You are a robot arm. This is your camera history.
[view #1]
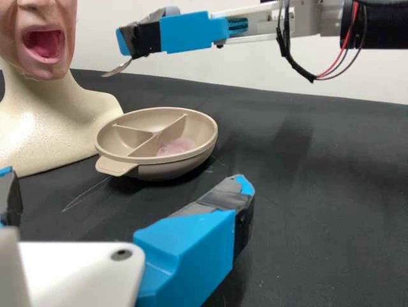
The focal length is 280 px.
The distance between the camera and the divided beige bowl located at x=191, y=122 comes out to 45.3 cm.
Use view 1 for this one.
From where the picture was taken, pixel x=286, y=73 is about 61.0 cm away.
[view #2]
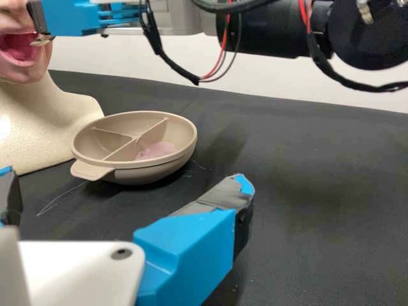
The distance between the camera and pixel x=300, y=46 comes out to 24.8 cm.
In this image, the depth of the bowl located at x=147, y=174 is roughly 34.0 cm.
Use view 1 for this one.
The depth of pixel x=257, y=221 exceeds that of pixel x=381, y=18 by 6.8 cm.
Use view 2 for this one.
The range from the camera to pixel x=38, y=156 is 40.5 cm.
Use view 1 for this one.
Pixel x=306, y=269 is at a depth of 26.4 cm.
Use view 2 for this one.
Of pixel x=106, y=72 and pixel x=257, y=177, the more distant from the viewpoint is pixel x=106, y=72.
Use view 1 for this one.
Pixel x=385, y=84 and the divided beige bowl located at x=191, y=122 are 39.6 cm apart.
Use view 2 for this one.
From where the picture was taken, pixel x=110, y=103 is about 61.0 cm away.
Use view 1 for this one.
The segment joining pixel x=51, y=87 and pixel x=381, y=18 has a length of 41.5 cm.
